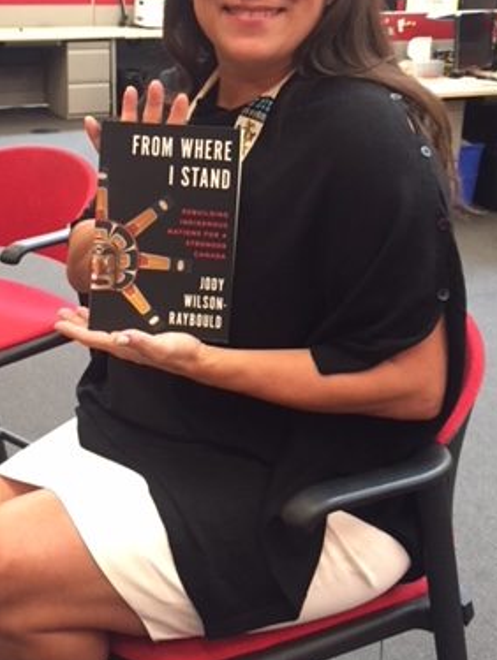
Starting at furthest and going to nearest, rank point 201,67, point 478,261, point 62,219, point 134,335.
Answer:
point 478,261 > point 62,219 > point 201,67 > point 134,335

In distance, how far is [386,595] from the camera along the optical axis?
1.07 metres

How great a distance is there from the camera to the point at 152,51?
6.89 meters

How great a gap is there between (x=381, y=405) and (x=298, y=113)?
347mm

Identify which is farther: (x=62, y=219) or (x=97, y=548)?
(x=62, y=219)

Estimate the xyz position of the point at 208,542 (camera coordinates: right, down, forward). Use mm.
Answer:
(-44, 231, 979)

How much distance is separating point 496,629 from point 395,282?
1130 millimetres

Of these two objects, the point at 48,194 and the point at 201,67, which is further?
the point at 48,194

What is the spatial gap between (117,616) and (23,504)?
0.17 metres

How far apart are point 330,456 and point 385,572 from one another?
15cm

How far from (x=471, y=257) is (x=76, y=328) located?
10.5 ft

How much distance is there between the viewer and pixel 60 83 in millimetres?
6605

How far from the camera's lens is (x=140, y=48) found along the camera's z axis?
6911 mm

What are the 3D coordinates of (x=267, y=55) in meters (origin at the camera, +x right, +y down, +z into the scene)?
(0.02, -0.33, 1.04)

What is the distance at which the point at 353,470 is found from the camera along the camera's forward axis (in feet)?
3.34

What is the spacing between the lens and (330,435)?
3.32ft

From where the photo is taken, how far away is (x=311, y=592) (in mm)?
1001

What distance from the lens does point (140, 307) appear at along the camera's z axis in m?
0.99

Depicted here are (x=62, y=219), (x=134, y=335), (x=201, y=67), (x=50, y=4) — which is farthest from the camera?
(x=50, y=4)

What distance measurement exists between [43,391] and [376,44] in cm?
180

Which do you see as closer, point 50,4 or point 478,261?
point 478,261

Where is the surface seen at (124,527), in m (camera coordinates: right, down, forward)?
(-0.14, 0.22, 0.98)

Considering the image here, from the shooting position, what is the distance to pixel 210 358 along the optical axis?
95cm
